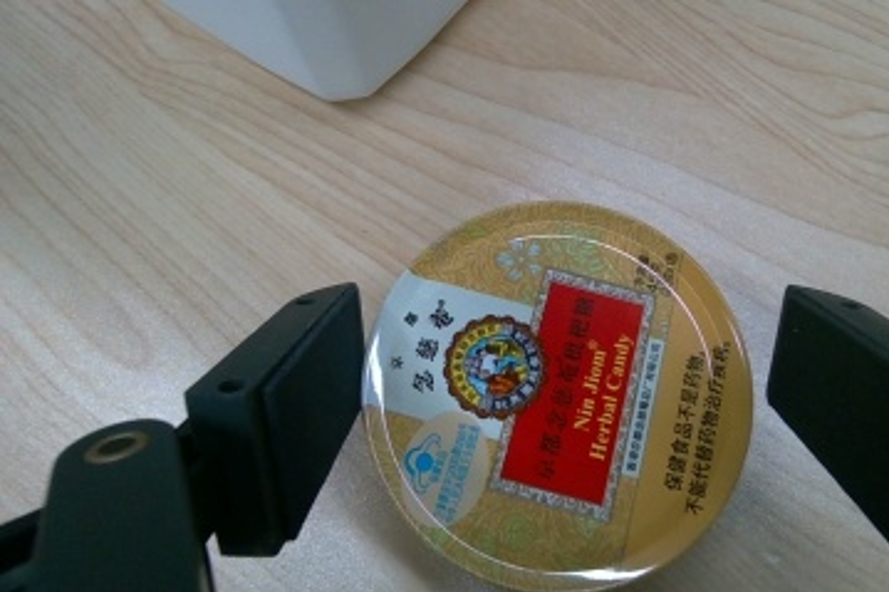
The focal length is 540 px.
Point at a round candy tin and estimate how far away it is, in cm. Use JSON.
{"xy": [558, 375], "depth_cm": 9.8}
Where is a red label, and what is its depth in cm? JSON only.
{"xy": [558, 459], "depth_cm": 9.3}
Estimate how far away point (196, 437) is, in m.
0.062
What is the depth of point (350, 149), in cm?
13.4
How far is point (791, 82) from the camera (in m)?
0.143
